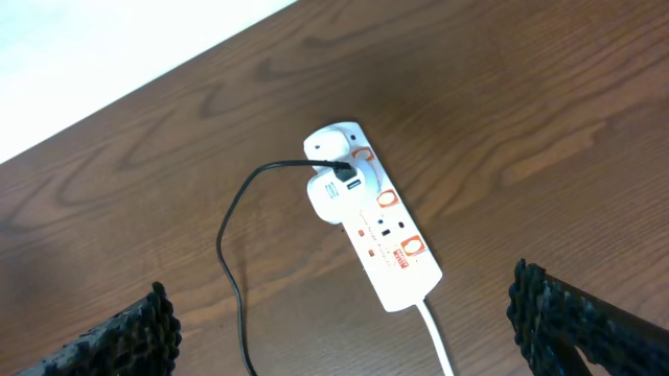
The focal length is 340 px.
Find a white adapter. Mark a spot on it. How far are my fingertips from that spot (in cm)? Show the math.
Where the fingertips would meet: at (330, 310), depth: about 9.5 cm
White adapter: at (353, 196), depth: about 32.1 cm
Forward = object depth - fingertip depth = 32.1 - 9.5 = 22.6 cm
Right of the fingertips: about 2.1 cm
Down from the fingertips: about -2.5 cm
Distance = sqrt(forward^2 + right^2 + down^2) = sqrt(22.6^2 + 2.1^2 + (-2.5)^2) = 22.8 cm
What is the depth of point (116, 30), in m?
0.41
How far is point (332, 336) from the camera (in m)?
0.35
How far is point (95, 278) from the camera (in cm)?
42.3
